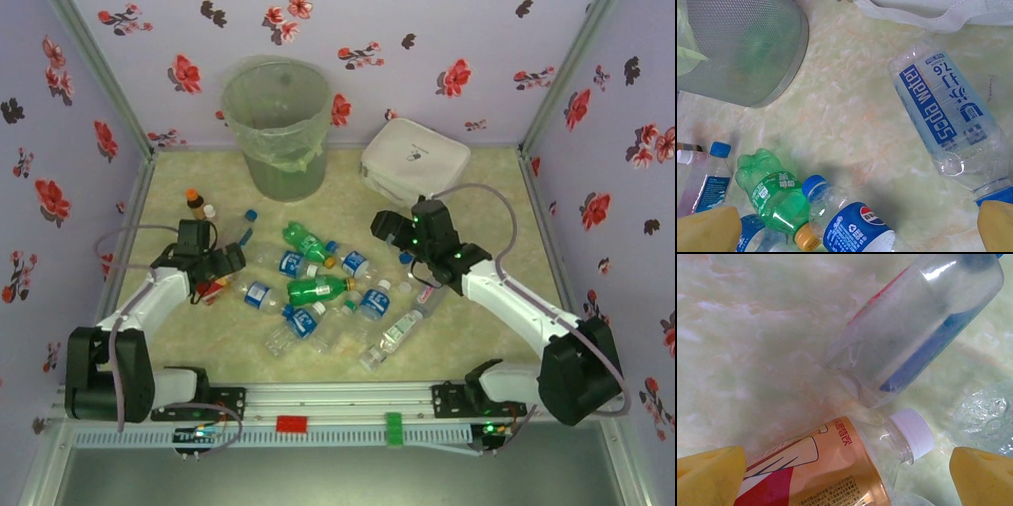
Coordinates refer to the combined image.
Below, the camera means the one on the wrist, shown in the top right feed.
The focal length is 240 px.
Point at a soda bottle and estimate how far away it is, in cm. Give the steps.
Pixel: (950, 115)
Endpoints: (927, 149), (992, 115)
Size in the image = √((992 − 927)² + (149 − 115)²) = 73 px
True size ≈ 5.5 cm
Depth = focal length × true size ÷ size in the image = 240 × 5.5 ÷ 73 = 18.1 cm
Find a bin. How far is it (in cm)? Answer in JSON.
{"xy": [736, 36], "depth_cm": 29.9}
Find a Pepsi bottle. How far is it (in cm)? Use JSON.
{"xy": [852, 229], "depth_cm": 21.0}
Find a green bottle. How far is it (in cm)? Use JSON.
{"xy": [773, 192], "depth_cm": 27.4}
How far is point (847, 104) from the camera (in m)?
0.320
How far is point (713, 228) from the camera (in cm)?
7.8
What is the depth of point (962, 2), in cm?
20.2
